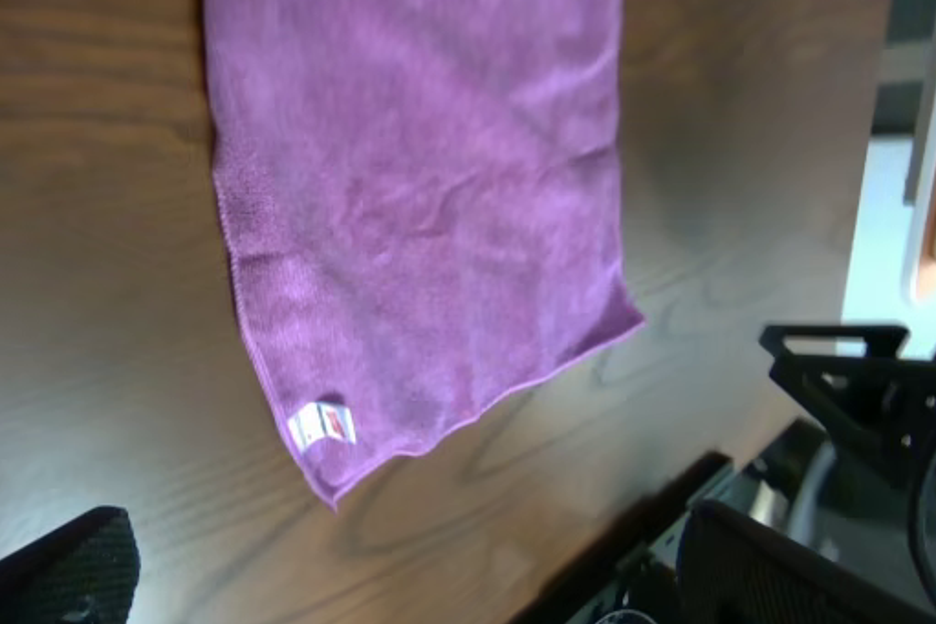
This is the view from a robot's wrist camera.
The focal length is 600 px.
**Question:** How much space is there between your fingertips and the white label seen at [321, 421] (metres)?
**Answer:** 0.210 m

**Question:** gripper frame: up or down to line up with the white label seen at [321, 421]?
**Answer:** down

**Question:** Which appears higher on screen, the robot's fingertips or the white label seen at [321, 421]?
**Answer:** the white label seen at [321, 421]

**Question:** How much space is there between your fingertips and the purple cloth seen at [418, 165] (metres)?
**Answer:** 0.248 m

